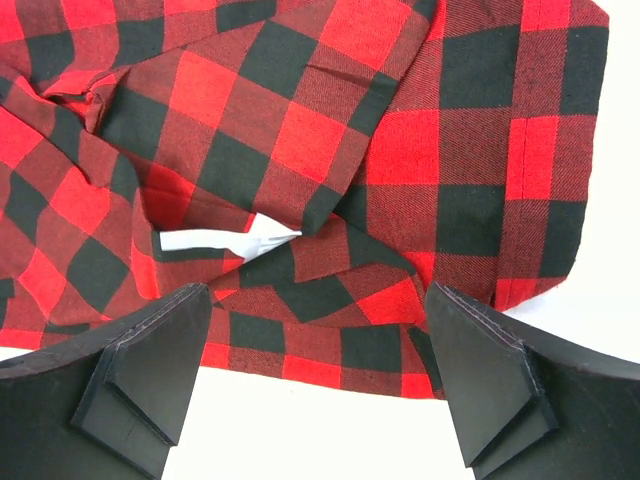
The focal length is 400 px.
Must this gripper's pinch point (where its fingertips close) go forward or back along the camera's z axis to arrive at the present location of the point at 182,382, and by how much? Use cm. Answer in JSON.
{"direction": "back", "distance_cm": 3.0}

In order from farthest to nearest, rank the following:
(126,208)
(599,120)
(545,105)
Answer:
(126,208) → (599,120) → (545,105)

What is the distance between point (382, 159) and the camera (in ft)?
0.677

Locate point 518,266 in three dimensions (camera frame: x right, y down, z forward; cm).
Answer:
(9.5, 1.3, 18.5)

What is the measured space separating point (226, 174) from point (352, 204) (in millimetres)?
77

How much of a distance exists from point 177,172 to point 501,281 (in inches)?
7.59

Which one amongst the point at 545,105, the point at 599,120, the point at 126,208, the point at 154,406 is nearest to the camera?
the point at 154,406

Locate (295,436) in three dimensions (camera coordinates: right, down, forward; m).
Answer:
(-0.015, 0.131, 0.260)

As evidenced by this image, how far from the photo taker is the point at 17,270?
287mm

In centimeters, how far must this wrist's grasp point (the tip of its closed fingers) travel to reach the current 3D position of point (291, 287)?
8.4

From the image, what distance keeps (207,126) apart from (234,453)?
0.220 meters

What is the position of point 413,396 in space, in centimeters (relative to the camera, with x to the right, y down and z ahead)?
(5.6, 9.3, 23.0)

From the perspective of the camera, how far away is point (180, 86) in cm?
23.5

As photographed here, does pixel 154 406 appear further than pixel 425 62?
No

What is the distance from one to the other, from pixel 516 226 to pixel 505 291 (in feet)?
0.105

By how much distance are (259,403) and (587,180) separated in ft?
0.750

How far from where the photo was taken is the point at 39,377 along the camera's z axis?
0.199ft

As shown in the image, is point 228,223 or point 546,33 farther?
point 228,223

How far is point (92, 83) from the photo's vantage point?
245mm

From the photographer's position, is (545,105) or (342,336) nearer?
(545,105)

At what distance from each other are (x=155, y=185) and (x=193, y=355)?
148 millimetres

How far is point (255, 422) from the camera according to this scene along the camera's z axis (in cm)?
26.6

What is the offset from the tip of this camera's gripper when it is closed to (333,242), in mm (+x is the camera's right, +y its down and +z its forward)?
(12, -17, 69)

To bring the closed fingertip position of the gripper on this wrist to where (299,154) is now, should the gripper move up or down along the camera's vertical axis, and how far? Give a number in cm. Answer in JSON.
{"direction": "up", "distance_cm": 6.6}

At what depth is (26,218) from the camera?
0.273 meters

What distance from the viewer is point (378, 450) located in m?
0.248

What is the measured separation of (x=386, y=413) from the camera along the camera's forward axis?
0.802 feet
